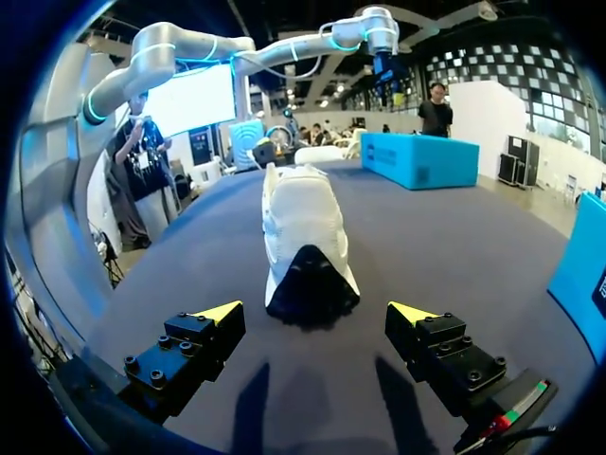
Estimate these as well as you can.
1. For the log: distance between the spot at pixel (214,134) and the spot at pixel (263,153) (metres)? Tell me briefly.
I get 2.52m.
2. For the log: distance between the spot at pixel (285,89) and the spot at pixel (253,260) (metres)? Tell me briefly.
I get 7.40m.
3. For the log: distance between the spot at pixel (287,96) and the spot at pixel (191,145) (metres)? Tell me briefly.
I get 3.84m.
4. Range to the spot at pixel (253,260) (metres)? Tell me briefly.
0.26m from the camera.
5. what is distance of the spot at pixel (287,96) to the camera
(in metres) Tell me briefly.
Maybe 5.72m.
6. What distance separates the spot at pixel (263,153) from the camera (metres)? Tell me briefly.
Estimated at 2.55m.
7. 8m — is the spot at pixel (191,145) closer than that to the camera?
yes
